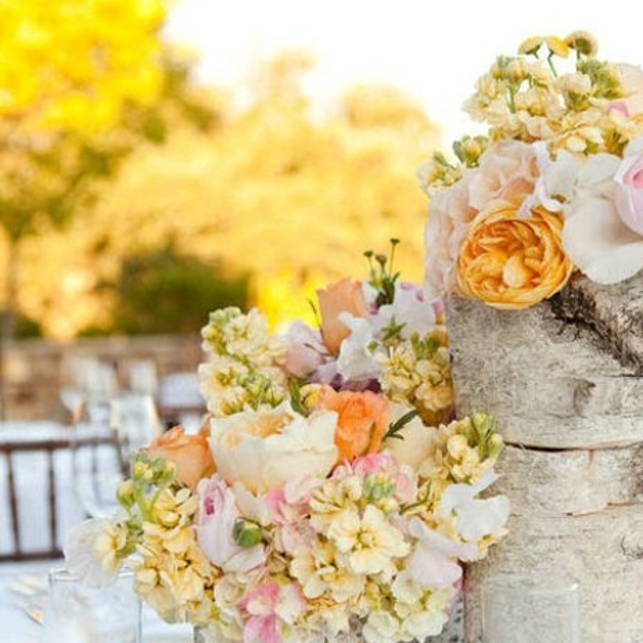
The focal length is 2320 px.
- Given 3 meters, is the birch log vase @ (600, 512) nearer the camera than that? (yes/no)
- Yes
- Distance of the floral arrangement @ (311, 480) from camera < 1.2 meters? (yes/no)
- No
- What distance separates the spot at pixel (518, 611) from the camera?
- 1.44 meters
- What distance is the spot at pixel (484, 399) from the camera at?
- 1.53 meters
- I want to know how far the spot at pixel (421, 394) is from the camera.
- 1.61 meters
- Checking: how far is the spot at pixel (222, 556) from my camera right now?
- 1.46 meters
